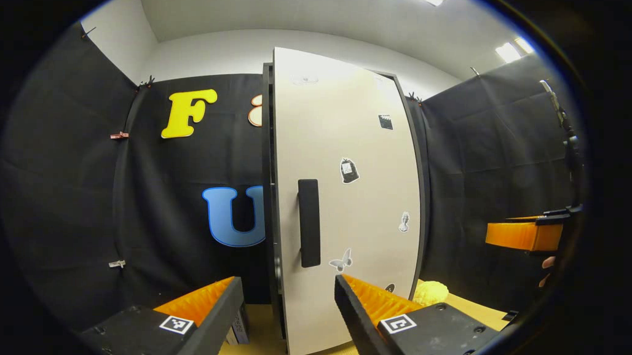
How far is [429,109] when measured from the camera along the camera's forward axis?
3.446 ft

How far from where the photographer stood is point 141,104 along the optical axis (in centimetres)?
69.0

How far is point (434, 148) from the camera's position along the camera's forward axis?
0.98m

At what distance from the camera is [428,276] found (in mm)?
772

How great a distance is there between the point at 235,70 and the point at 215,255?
1.13 m

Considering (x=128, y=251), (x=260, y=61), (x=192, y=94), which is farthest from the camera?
(x=260, y=61)

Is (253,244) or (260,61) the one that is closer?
(253,244)

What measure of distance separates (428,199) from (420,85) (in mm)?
1038

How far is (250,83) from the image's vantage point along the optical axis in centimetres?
92.0

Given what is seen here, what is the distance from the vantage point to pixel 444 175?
897 millimetres

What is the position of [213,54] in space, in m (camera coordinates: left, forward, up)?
(0.602, 0.889, 0.903)

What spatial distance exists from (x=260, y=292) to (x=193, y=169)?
2.401 ft

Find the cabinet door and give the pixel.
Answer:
[351, 207]

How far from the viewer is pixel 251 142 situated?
0.86 m

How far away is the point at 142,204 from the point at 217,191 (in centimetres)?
40.8

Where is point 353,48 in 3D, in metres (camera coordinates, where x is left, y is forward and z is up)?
(-0.318, 1.144, 1.073)

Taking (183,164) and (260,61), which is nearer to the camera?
(183,164)

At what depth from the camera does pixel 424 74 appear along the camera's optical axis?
1348mm
